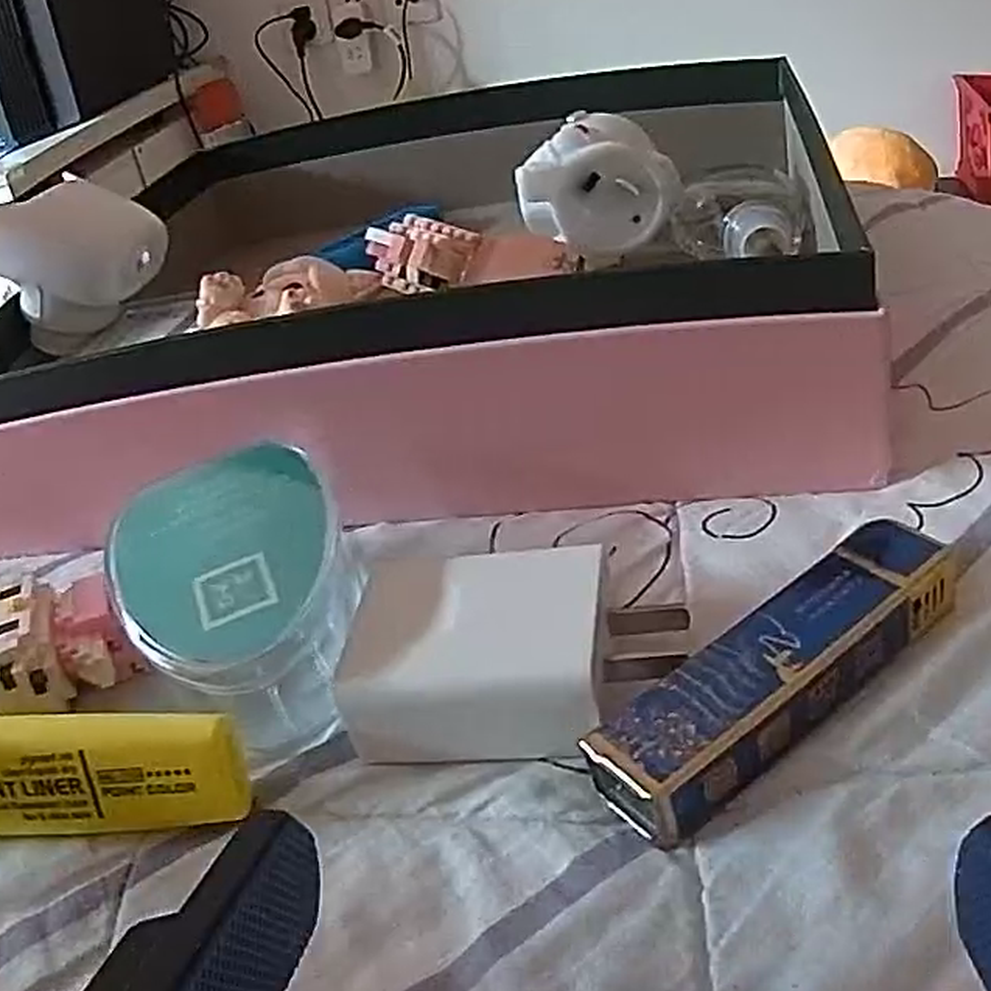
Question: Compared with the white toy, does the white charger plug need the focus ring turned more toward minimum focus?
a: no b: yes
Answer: b

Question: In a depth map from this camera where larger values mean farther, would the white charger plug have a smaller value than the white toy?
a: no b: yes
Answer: b

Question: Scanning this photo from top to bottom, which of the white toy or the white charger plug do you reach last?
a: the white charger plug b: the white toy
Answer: a

